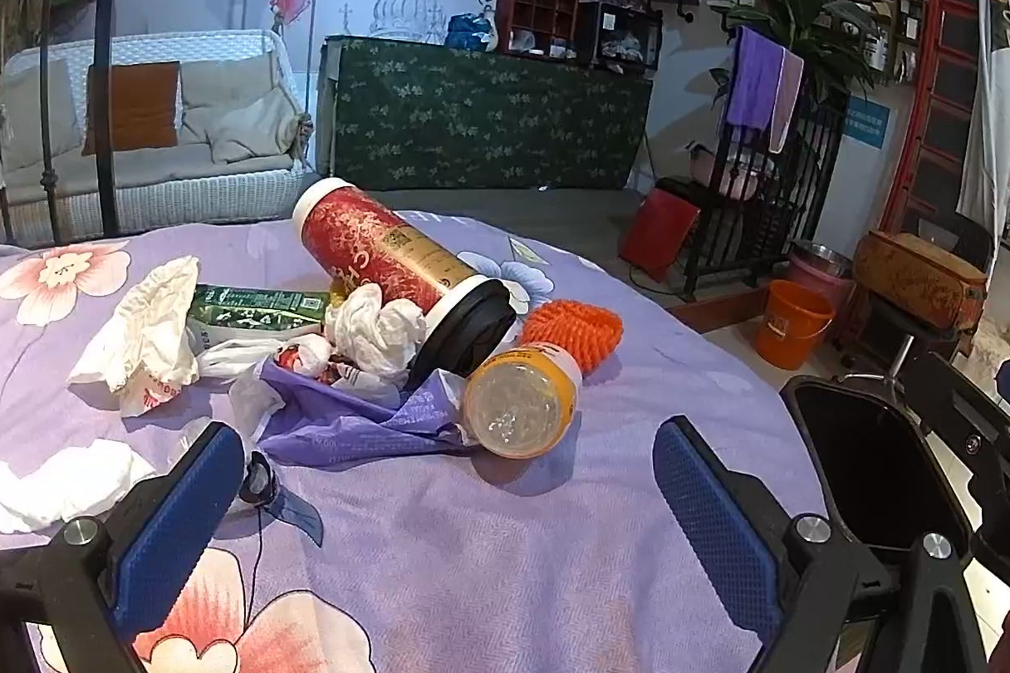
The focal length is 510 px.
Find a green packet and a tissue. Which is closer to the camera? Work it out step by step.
Green packet: pixel (224, 312), depth ≈ 34.0 cm
Tissue: pixel (376, 336), depth ≈ 30.0 cm
Depths: 30.0 < 34.0
Closer to the camera: tissue
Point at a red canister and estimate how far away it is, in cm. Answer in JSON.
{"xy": [354, 238], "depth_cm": 36.3}
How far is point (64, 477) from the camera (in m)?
0.203
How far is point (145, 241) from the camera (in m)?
0.468
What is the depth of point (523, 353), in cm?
26.9
